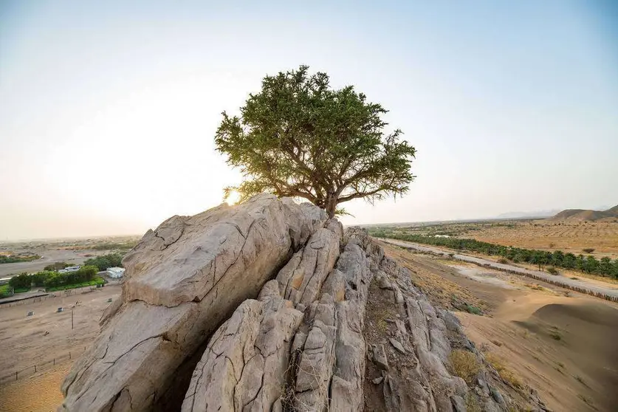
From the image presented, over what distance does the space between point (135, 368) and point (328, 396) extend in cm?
446

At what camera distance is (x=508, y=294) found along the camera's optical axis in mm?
42906

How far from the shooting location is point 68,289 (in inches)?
2751

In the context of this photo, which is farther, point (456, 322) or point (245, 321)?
point (456, 322)

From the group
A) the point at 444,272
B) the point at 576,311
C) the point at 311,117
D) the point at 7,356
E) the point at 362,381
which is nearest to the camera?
the point at 362,381

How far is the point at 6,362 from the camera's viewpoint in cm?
3459

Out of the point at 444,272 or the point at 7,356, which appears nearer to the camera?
the point at 7,356

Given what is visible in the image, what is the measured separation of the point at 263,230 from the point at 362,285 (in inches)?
229

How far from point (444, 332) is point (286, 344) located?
859cm

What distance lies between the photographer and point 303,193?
65.8ft

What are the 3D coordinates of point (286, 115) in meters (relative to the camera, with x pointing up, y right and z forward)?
(6.04, -1.53, 16.36)

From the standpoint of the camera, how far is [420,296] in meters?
13.4

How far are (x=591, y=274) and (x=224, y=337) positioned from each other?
9623cm

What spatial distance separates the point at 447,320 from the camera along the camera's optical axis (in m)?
12.5

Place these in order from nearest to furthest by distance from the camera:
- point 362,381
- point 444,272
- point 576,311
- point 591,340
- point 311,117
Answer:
point 362,381 → point 311,117 → point 591,340 → point 576,311 → point 444,272

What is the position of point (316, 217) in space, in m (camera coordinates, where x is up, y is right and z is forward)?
(-0.62, 0.40, 13.24)

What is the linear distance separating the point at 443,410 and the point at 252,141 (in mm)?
15925

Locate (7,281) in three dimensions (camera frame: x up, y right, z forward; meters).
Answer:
(-24.10, -96.18, 78.06)

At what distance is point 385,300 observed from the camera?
1144 centimetres

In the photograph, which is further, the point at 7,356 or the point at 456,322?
the point at 7,356

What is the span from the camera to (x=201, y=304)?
6340 mm

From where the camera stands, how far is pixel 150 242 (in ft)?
29.5

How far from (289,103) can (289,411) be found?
15.7 meters
